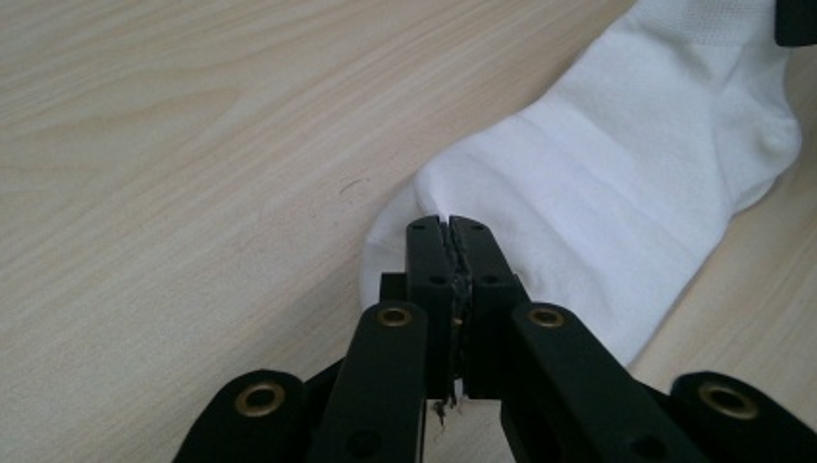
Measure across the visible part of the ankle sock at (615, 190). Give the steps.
Real size: about 8.7 cm
Endpoints: (519, 113), (702, 260)
Size in pixels = sqrt((702 - 519)^2 + (260 - 113)^2) = 235 px
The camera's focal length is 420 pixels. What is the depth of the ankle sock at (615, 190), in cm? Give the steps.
Depth = focal length * real size / size in pixels = 420 * 8.7 / 235 = 15.5 cm
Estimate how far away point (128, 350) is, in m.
0.117
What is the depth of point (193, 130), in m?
0.150
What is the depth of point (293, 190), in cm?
14.6
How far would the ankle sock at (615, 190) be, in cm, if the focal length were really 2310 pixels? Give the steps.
Depth = focal length * real size / size in pixels = 2310 * 8.7 / 235 = 85.5 cm
